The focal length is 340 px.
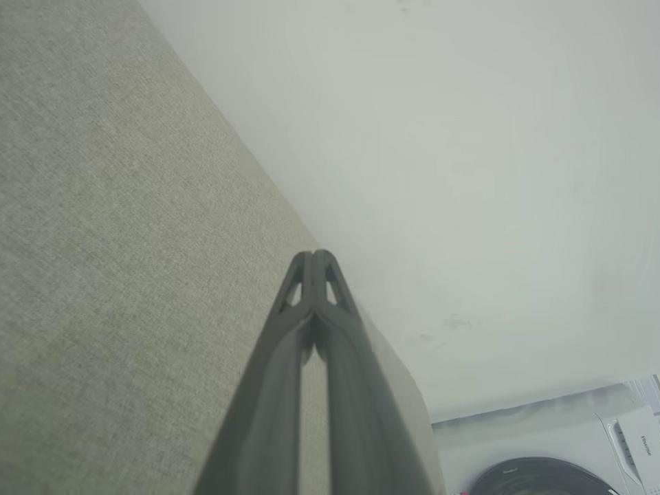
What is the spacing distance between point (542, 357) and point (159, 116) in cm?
107.4

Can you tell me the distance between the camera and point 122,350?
0.17 metres

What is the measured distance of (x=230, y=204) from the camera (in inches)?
11.82

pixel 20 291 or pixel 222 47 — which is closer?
pixel 20 291

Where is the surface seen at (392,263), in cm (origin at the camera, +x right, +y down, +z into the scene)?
(13.8, 3.5, 74.8)

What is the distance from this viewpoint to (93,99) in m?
0.20

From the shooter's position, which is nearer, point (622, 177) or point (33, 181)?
point (33, 181)

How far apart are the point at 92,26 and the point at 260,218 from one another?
0.653 ft

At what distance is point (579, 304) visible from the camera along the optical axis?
2.661ft

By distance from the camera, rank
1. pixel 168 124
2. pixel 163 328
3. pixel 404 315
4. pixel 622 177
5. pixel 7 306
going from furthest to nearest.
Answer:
pixel 404 315, pixel 622 177, pixel 168 124, pixel 163 328, pixel 7 306

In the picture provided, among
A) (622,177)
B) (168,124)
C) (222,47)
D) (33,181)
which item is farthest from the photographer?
(622,177)

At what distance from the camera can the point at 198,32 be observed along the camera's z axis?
497 mm

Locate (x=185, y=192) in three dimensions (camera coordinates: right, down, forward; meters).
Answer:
(-0.108, -0.041, 0.250)

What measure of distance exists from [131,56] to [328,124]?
1.166 ft

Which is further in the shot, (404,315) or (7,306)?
(404,315)

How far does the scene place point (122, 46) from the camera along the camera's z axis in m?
0.25

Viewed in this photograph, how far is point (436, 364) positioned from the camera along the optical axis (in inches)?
38.05

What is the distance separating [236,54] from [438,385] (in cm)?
100.5

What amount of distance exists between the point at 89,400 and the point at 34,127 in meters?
0.14

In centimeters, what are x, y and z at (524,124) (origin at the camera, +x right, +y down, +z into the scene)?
(33.0, -21.0, 56.1)

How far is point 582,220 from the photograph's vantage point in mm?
670

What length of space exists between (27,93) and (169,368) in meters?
0.16

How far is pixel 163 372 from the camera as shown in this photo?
0.18 meters
